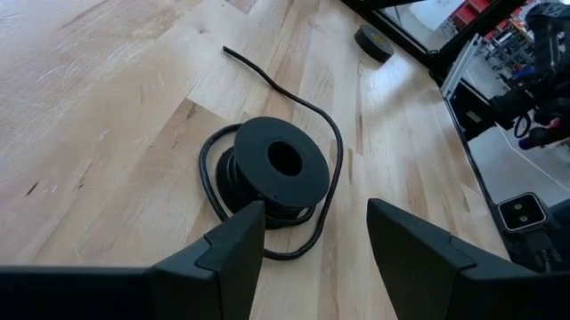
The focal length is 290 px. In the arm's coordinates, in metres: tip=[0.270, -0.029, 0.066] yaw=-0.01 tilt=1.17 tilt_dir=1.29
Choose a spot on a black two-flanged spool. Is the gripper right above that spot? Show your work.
Black two-flanged spool: at (272, 169)
Where the gripper would land: (234, 276)
Error right in the picture: about 0.001 m
Error up in the picture: about 0.052 m
Picture right, in the arm's axes = (cos(yaw), sin(yaw)) = (cos(-0.01), sin(-0.01)) = (1.000, -0.010)
Picture up, in the arm's axes = (-sin(yaw), cos(yaw)) = (0.010, 1.000)
Move = error right * picture right + error up * picture up = 0.001 * (1.000, -0.010) + 0.052 * (0.010, 1.000) = (0.002, 0.052) m
Goal = tip + move = (0.270, -0.029) + (0.002, 0.052) = (0.272, 0.023) m
Distance to move = sqrt(0.002^2 + 0.052^2) = 0.052 m
Lined up (within 0.02 m)? 0.052 >= 0.02, so no
